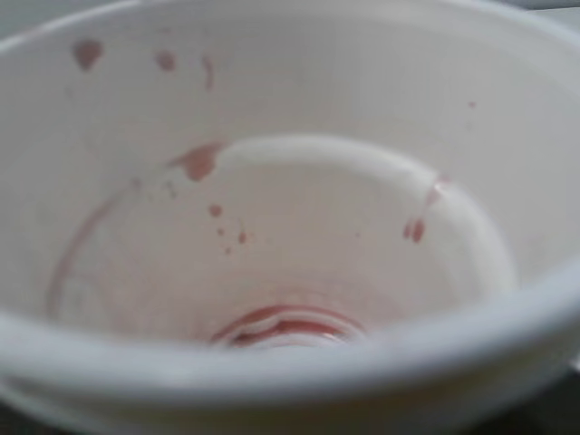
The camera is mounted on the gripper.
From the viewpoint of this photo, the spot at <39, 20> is 289 mm away.
